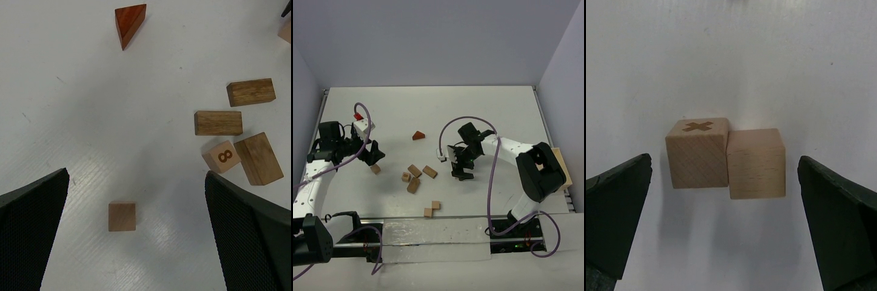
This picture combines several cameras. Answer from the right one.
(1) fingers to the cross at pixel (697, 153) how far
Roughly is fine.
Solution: about 21 mm
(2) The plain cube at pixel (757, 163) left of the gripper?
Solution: no
